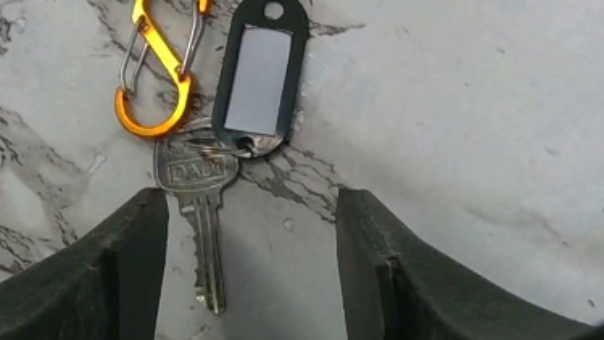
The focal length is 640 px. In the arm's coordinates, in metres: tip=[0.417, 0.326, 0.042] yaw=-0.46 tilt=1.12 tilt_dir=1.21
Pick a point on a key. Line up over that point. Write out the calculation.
Key: pixel (197, 216)
Where the gripper would land: (271, 208)
Error right in the picture ≈ -0.020 m
Error up in the picture ≈ -0.002 m
Picture right, in the arm's axes = (cos(yaw), sin(yaw)) = (cos(-0.46), sin(-0.46)) = (0.896, -0.444)
Picture up, in the arm's axes = (-sin(yaw), cos(yaw)) = (0.444, 0.896)
Move = error right × picture right + error up × picture up = -0.020 × (0.896, -0.444) + (-0.002) × (0.444, 0.896) = (-0.019, 0.007) m
New position = tip + move = (0.417, 0.326) + (-0.019, 0.007) = (0.398, 0.333) m
Distance to move = √((-0.019)² + 0.007²) = 0.02025 m
Already lined up (within 0.02 m)? 0.02025 ≥ 0.02, so no
